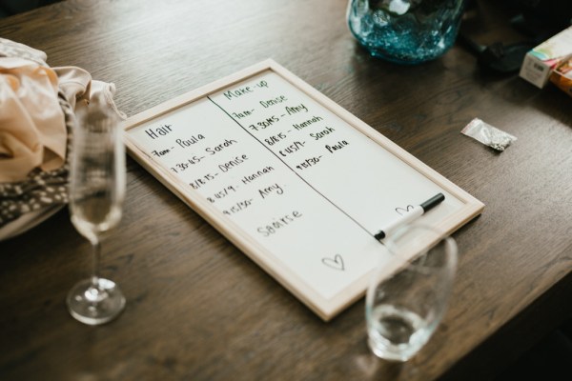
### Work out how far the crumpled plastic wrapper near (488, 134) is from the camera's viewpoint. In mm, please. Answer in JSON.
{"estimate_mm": 1337}

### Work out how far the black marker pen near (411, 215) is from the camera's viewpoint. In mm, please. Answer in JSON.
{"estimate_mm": 1154}

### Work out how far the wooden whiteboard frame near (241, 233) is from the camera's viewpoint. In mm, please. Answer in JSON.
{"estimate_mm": 1104}

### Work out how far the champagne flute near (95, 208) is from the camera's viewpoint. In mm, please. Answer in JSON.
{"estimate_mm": 989}

